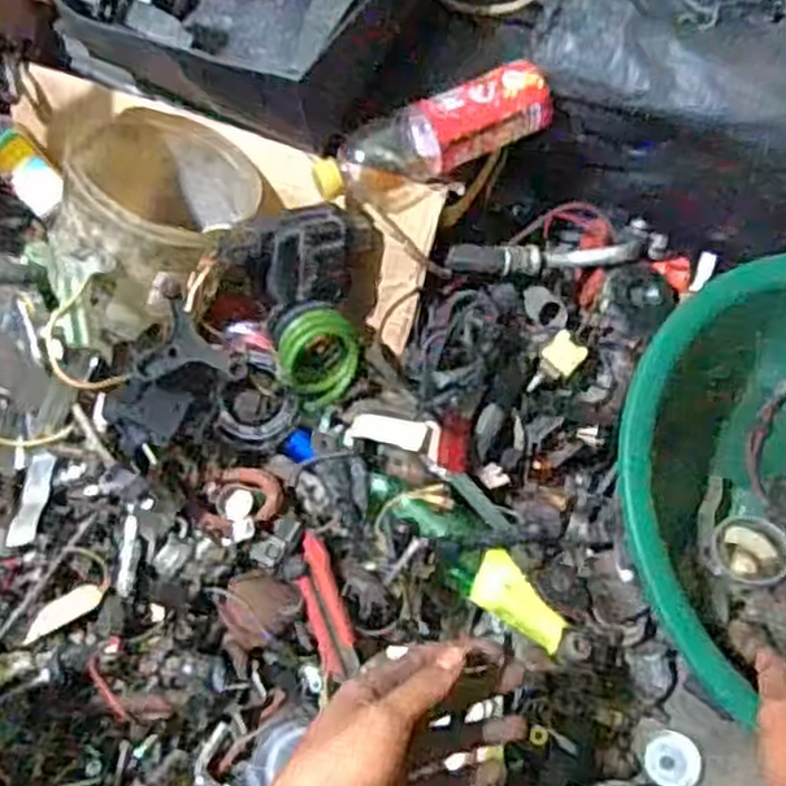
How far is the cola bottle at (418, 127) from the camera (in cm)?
69.9
